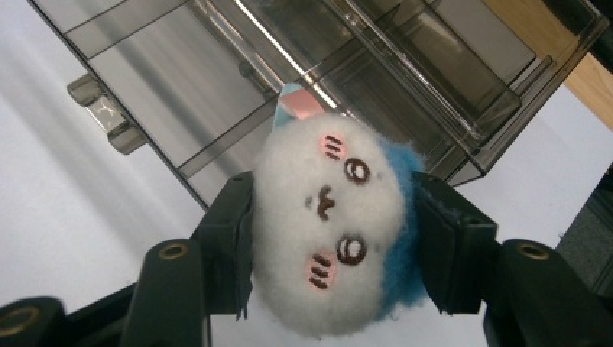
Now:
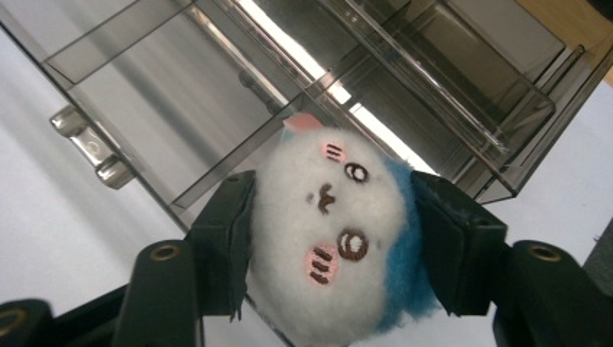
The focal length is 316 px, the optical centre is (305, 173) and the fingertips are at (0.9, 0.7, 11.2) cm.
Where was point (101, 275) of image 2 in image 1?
[97, 247]
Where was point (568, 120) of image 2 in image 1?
[532, 115]
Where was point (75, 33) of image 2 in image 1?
[84, 16]
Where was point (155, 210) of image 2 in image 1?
[152, 187]
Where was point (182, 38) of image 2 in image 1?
[185, 28]
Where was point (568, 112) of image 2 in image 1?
[532, 107]
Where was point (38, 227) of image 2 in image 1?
[36, 199]
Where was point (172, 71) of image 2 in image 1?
[174, 58]
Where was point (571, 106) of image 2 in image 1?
[535, 102]
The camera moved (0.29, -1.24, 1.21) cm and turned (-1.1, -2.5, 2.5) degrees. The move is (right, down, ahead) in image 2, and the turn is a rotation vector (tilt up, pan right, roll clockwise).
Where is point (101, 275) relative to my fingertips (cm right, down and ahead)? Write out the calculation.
Match in image 1: (97, 247)
Lens distortion: small
With the camera's turn undone = (97, 247) rotated by (1.1, 2.5, -2.5) degrees = (120, 247)
Parallax in y = 247 − 275 = -28 px
Pixels from centre = 247 − 173 = 74 px
Depth = (focal length × move down − pixels from centre × move ahead) ÷ parallax = (316 × (-1.24) − 74 × 1.21) ÷ (-28) = (-391.84 − 89.54) ÷ (-28) = -481.38 ÷ (-28) = 17.2 cm
Right of the camera ≈ -11.3 cm
Down from the camera ≈ 5.6 cm
Offset = (right, down, depth) − fingertips = (-11.3, 5.6, 17.2) − (0.9, 0.7, 11.2) = (-12.2, 4.9, 6.0) cm
Between the fingers? no
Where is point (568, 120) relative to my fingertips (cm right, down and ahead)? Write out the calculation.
Match in image 1: (532, 115)
Lens distortion: small
With the camera's turn undone = (532, 115) rotated by (1.1, 2.5, -2.5) degrees = (552, 96)
Parallax in y = 96 − 120 = -24 px
Pixels from centre = 96 − 173 = -77 px
Depth = (focal length × move down − pixels from centre × move ahead) ÷ parallax = (316 × (-1.24) − (-77) × 1.21) ÷ (-24) = (-391.84 − (-93.17)) ÷ (-24) = -298.67 ÷ (-24) = 12.4 cm
Right of the camera = (x − centre x) × depth ÷ focal length = (568 − 305) × 12.4 ÷ 316 = 10.3 cm
Down from the camera = (y − centre y) × depth ÷ focal length = (120 − 173) × 12.4 ÷ 316 = -2.1 cm
Offset = (right, down, depth) − fingertips = (10.3, -2.1, 12.4) − (0.9, 0.7, 11.2) = (9.4, -2.8, 1.2) cm
Between the fingers? no
